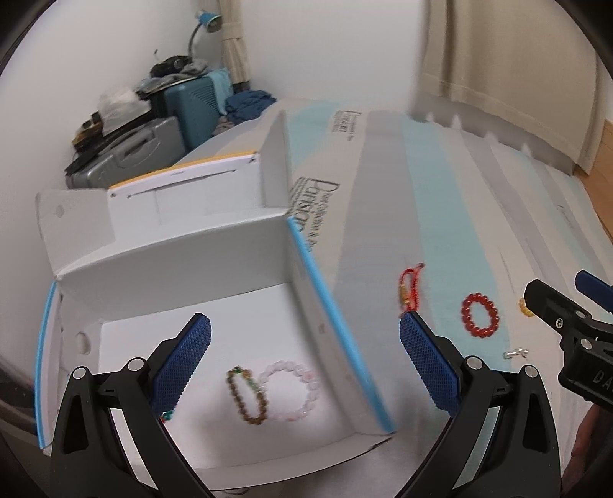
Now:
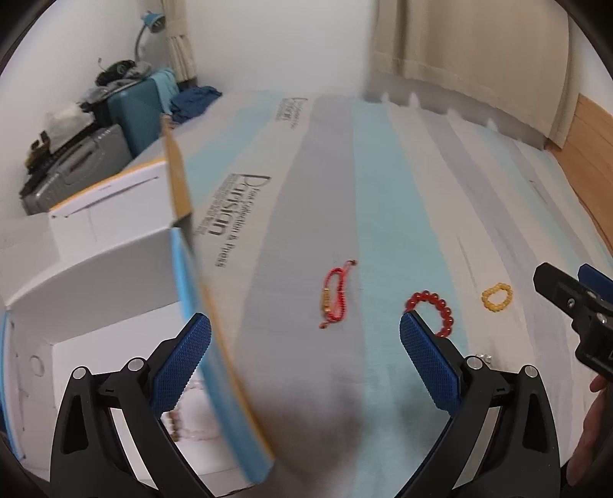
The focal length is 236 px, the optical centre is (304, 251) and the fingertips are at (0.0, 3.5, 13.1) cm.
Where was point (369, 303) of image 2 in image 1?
[436, 300]
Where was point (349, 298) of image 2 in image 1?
[420, 294]
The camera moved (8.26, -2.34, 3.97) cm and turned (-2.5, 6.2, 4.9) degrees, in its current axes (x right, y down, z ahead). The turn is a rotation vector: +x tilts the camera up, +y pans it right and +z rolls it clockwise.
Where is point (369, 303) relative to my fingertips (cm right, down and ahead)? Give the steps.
In image 1: (436, 300)
Lens distortion: too large to triangulate
Estimated depth ~ 28.7 cm
Right of the camera ~ 8.2 cm
Down from the camera ~ 6.6 cm
From the fingertips = (right, down, depth) - fingertips = (8.2, 6.6, 28.7) - (0.0, 3.5, 13.1) = (8.2, 3.1, 15.6) cm
Between the fingers? no
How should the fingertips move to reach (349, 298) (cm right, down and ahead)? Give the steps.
In image 1: (420, 294)
Lens distortion: too large to triangulate
Estimated depth ~ 29.2 cm
Right of the camera ~ 5.7 cm
Down from the camera ~ 5.9 cm
From the fingertips = (right, down, depth) - fingertips = (5.7, 5.9, 29.2) - (0.0, 3.5, 13.1) = (5.7, 2.4, 16.1) cm
Between the fingers? no
